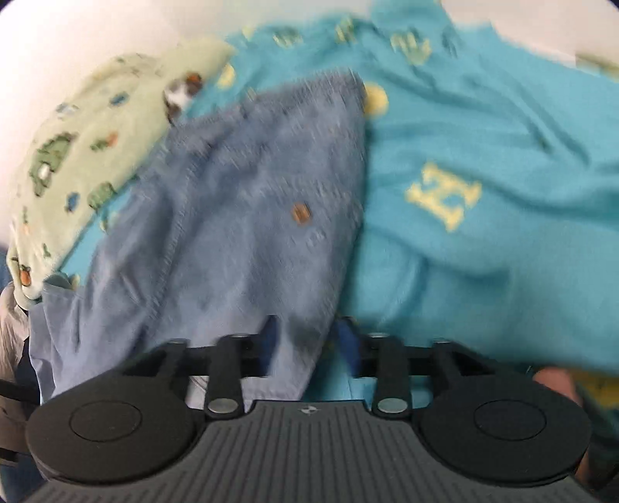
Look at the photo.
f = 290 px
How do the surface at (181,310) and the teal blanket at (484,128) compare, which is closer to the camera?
the teal blanket at (484,128)
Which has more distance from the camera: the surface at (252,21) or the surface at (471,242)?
the surface at (252,21)
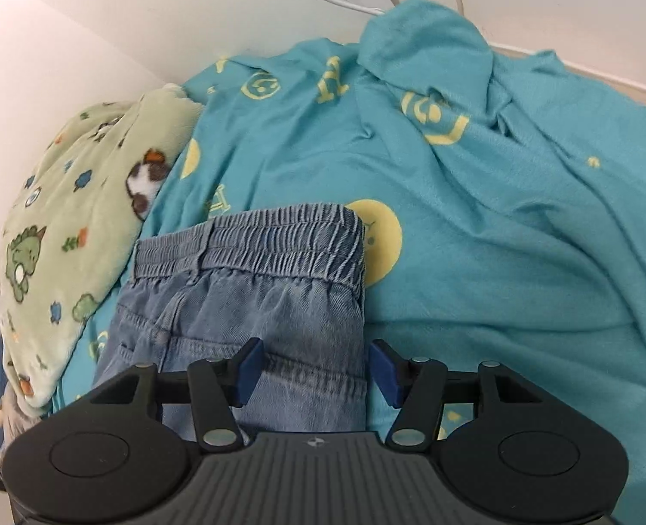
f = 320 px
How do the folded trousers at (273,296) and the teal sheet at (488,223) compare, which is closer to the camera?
the teal sheet
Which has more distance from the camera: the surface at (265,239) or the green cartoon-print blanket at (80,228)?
the green cartoon-print blanket at (80,228)
